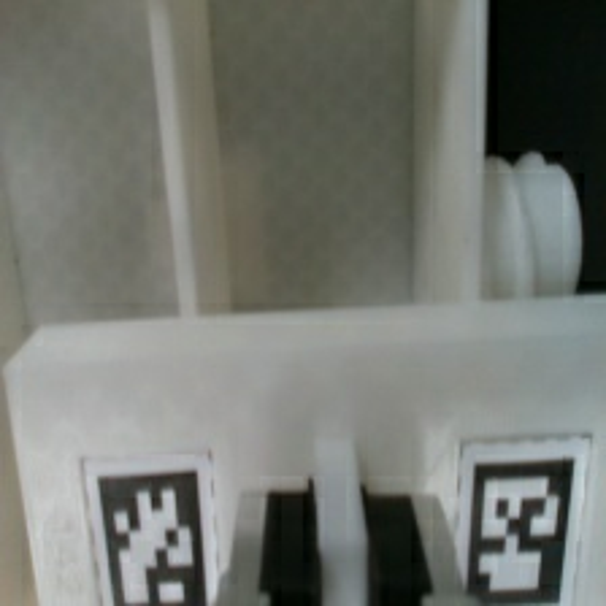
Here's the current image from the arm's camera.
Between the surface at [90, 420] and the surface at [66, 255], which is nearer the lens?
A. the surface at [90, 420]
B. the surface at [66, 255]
A

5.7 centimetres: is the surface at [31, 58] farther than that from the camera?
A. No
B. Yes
B

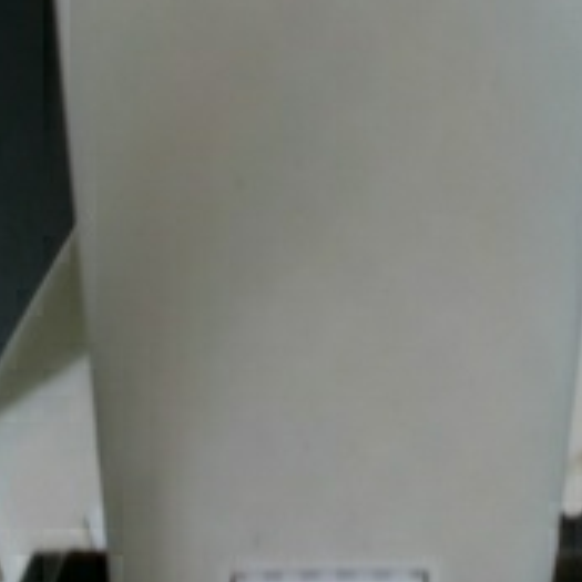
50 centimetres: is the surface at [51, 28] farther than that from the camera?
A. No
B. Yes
A

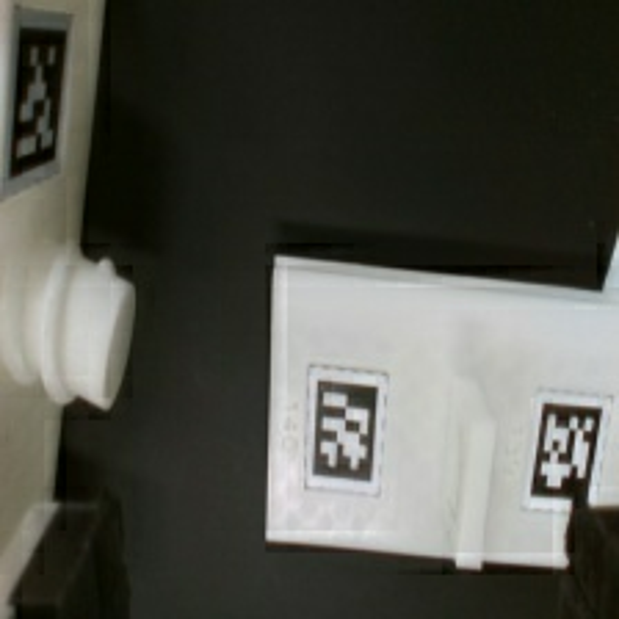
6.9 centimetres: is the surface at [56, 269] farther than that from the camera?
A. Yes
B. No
A

